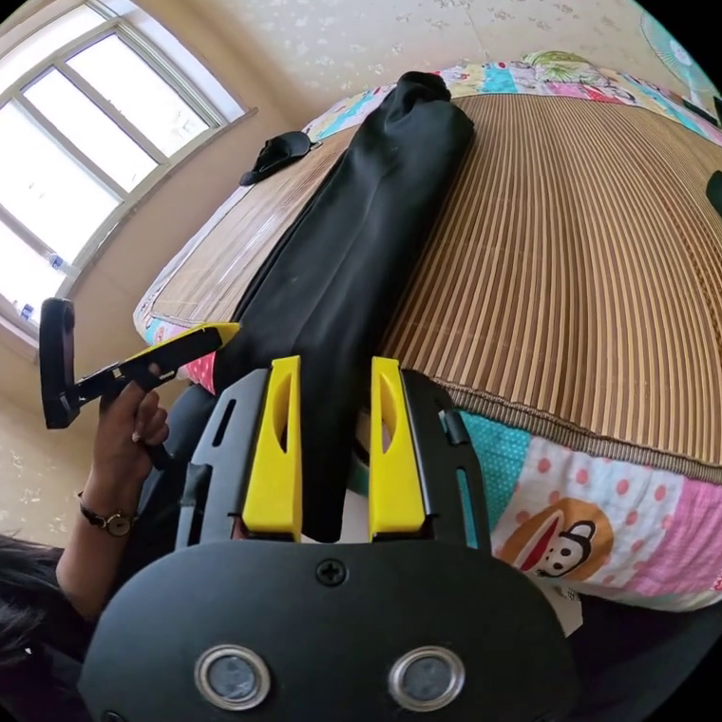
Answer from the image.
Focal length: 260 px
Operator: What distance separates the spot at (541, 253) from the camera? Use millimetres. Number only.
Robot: 178
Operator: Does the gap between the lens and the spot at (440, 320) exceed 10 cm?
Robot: Yes
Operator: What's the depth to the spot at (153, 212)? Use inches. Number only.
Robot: 34.7
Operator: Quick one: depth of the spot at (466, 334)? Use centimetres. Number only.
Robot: 17.0
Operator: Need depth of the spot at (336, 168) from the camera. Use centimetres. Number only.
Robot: 41.0
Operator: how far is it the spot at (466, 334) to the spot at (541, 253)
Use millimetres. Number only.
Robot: 102
